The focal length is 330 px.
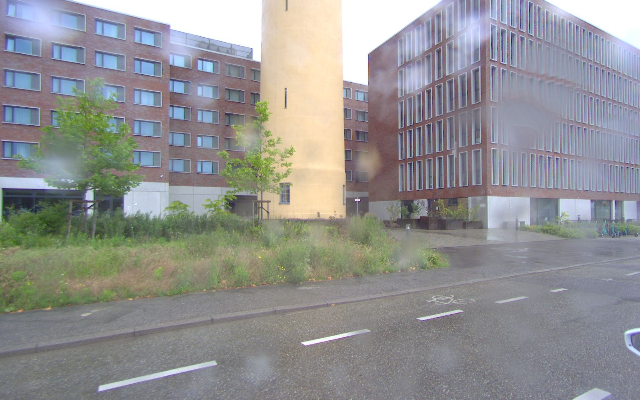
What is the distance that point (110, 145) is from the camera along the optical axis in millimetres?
12771

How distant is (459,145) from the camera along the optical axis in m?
29.5

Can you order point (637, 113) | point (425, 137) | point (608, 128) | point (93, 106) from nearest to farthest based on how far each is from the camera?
point (93, 106) < point (425, 137) < point (608, 128) < point (637, 113)

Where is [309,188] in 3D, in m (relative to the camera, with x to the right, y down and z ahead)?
(-1.18, -1.17, 29.76)

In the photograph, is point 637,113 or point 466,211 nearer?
point 466,211

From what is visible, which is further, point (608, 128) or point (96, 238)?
point (608, 128)

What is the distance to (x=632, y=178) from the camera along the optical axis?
4049 cm

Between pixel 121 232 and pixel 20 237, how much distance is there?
2.82 metres

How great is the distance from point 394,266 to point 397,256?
0.68 meters

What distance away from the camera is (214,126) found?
4051cm

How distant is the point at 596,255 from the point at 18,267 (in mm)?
17478

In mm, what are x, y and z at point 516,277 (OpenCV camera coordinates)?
(4933, 1837, 8364)

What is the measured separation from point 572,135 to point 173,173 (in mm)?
43459

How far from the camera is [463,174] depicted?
30.1 meters

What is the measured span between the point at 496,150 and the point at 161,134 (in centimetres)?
3229

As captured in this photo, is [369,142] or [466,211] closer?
[466,211]

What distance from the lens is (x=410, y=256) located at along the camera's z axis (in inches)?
379

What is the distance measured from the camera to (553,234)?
21923 mm

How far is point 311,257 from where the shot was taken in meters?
8.61

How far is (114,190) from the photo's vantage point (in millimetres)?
12651

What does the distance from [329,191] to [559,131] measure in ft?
78.8

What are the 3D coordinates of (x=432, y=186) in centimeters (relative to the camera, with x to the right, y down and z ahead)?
(1081, -148, 3231)

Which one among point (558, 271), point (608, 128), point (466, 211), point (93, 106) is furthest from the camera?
point (608, 128)
